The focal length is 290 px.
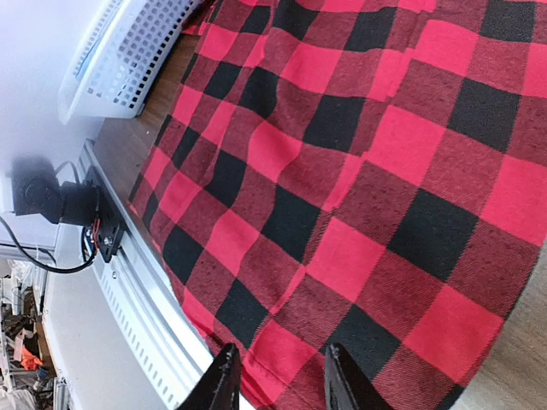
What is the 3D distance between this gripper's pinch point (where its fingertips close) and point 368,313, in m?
0.080

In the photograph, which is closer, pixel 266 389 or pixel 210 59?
pixel 266 389

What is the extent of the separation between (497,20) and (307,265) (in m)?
0.214

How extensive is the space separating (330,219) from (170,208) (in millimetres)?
153

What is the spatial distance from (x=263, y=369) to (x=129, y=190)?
28.5 cm

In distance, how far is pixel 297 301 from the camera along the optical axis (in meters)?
0.178

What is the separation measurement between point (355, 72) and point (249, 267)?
6.26 inches

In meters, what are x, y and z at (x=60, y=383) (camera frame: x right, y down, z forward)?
(-0.507, 0.422, 0.449)

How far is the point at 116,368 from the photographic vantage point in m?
0.310

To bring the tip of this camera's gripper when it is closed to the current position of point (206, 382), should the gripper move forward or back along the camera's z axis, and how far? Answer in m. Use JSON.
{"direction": "back", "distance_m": 0.026}

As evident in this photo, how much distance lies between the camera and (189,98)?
29.7 centimetres

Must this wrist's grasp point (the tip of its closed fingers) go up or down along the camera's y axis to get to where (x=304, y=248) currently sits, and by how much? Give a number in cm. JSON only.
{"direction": "up", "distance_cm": 2.5}

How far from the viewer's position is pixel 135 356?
0.941 ft

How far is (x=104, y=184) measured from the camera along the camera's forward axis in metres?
0.399

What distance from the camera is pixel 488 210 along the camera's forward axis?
12.6 cm

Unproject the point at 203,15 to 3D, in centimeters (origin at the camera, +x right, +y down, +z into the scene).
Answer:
(-9.8, -25.0, 32.3)

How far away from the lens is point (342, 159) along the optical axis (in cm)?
18.2

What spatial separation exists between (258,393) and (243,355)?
0.031 meters

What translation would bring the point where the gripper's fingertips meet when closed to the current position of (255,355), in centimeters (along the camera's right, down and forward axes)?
(-1.7, 5.2, 9.0)

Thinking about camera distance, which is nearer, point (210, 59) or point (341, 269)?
point (341, 269)

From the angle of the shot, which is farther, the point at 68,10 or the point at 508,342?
the point at 68,10

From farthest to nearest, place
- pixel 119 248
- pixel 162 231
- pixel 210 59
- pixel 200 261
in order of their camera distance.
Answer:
pixel 119 248, pixel 210 59, pixel 162 231, pixel 200 261

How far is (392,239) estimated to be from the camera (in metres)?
0.152

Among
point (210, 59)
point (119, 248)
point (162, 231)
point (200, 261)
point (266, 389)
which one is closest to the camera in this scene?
point (266, 389)

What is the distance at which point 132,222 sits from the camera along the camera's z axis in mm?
329

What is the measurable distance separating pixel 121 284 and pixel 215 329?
7.18 inches

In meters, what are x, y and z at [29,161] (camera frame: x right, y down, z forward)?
(-0.339, -0.056, 0.292)
